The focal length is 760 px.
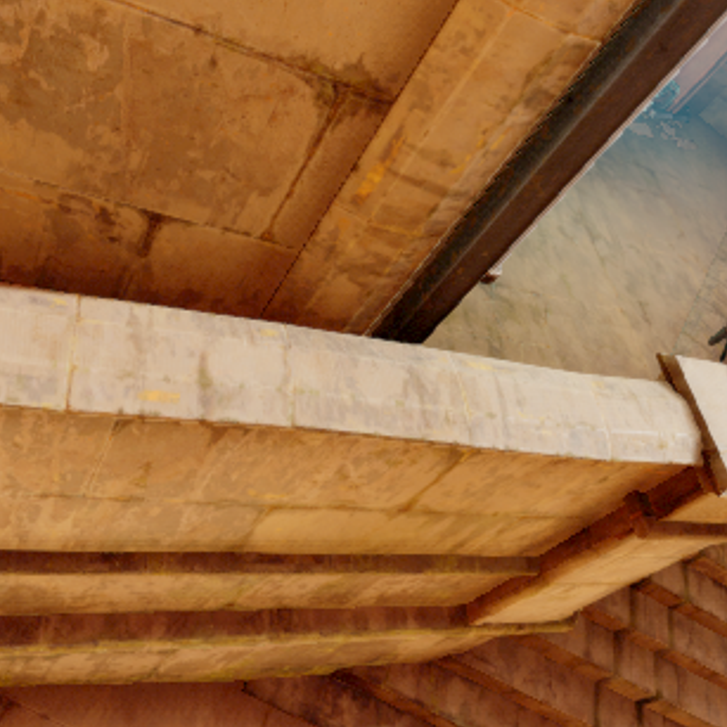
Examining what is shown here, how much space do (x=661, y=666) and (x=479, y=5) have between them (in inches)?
215

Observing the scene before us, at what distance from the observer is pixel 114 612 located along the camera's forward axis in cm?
343

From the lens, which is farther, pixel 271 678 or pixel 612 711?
pixel 612 711

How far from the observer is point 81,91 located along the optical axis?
176 cm

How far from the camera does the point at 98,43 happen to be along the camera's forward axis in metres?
1.65

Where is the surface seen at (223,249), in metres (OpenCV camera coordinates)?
(-0.42, -0.36, 2.26)

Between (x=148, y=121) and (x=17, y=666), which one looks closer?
(x=148, y=121)

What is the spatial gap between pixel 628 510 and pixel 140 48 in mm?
2545

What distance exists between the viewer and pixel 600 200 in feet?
19.4

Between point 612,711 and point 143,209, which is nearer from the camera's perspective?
point 143,209

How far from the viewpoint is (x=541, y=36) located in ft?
5.16

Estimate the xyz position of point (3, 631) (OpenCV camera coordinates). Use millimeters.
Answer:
(-1425, 1028, 3230)

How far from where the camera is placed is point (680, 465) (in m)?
2.98

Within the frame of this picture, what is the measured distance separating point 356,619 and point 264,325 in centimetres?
213

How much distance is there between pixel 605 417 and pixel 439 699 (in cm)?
326

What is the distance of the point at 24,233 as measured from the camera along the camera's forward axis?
2158 mm

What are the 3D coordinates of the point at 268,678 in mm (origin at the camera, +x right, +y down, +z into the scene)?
(-581, 1902, 5061)

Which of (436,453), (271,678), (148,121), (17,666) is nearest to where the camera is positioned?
(148,121)

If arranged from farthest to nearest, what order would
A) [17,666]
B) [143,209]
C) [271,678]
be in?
[271,678] → [17,666] → [143,209]

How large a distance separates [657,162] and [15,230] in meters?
6.11

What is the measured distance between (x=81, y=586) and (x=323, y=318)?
153 centimetres

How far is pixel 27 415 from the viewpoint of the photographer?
199 centimetres

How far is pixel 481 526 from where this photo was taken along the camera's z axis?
326 centimetres
